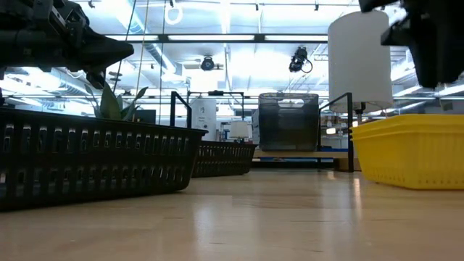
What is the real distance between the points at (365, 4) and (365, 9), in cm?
0.7
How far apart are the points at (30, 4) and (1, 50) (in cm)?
9.3
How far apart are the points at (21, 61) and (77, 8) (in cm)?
12.2
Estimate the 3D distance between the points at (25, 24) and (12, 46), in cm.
5.9
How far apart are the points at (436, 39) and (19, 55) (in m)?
0.548
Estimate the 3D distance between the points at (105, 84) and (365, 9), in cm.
45.1
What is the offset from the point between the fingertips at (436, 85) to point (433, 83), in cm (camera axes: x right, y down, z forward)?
0.7, -0.4, 1.3
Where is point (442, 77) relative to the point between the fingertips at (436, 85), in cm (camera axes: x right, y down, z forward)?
-1.0, -0.3, -1.7
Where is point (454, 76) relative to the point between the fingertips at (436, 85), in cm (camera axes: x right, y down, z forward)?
-0.1, -0.4, -2.0
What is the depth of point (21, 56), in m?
0.358
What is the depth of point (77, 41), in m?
0.348
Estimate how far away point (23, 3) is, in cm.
37.0
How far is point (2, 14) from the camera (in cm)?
35.7
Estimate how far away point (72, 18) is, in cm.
38.9
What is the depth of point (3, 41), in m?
0.346
